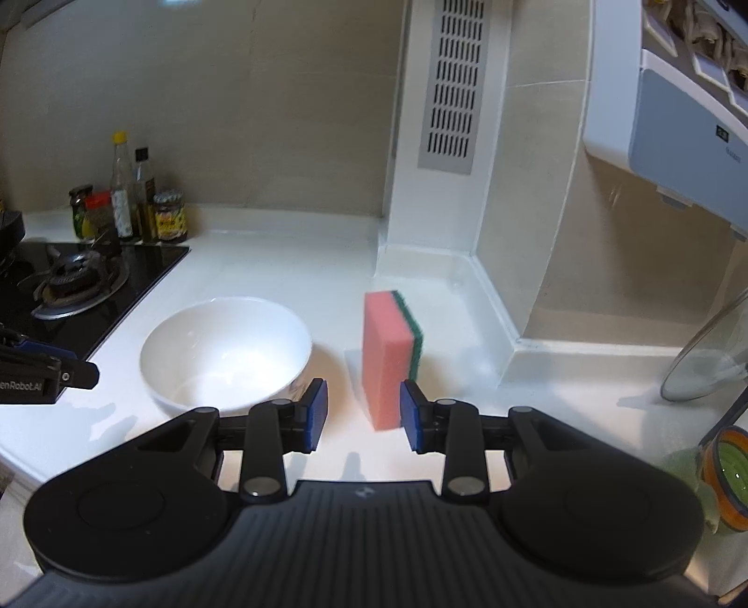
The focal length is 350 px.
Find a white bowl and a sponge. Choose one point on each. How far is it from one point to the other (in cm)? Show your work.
White bowl: at (229, 355), depth ≈ 34.7 cm
Sponge: at (393, 336), depth ≈ 25.8 cm
Gap across the image ≈ 16.6 cm
Depth gap = 34.7 - 25.8 = 8.9 cm
Total distance = √(gap across the image² + depth gap²) = √(16.6² + 8.9²) = 18.8 cm
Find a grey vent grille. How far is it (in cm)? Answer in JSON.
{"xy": [461, 22], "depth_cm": 36.2}
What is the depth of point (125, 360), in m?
0.344
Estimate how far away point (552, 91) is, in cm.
27.4
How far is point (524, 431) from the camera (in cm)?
7.4
